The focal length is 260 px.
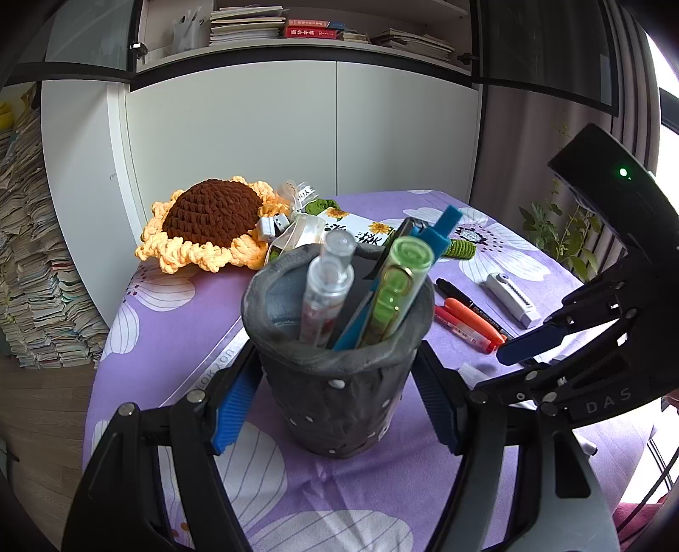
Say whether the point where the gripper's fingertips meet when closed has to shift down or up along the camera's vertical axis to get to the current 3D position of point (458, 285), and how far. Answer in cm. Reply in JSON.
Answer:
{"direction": "up", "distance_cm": 2.7}

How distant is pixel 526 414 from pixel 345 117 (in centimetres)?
68.3

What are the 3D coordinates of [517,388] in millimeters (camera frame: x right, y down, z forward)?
(93, 59, 105)

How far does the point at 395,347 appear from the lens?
0.07m

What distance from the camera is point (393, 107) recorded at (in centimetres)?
59.4

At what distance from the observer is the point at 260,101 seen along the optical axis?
477mm

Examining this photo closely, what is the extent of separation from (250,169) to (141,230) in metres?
0.32

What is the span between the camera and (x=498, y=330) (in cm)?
19.1

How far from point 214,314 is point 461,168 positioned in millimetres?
892

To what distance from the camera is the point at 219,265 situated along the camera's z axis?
227mm

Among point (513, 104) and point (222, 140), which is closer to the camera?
point (222, 140)

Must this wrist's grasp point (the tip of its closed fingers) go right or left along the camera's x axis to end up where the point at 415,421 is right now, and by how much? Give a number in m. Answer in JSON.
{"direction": "right", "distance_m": 0.047}

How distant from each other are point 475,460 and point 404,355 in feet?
0.12

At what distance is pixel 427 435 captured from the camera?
0.13 m

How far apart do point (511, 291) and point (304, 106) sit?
22.81 inches

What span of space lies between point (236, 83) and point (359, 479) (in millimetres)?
678

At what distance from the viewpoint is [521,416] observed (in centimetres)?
6.2

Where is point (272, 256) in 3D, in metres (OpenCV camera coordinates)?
(-0.067, -0.020, 0.248)

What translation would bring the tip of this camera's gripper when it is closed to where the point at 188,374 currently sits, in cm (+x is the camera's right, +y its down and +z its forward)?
(-11.5, 3.9, 3.3)

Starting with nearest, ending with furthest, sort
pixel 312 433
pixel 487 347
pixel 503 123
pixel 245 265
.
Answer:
pixel 312 433, pixel 487 347, pixel 245 265, pixel 503 123

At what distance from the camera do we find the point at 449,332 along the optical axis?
0.669ft

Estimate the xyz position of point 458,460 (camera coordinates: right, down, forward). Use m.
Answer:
(0.070, 0.109, 0.115)

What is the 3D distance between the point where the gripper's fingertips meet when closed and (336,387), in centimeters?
5.8

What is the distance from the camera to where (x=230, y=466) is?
0.365 feet

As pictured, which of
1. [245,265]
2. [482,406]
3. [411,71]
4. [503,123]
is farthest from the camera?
[503,123]

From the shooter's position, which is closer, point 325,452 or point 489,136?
point 325,452

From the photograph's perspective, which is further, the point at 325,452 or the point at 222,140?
the point at 222,140
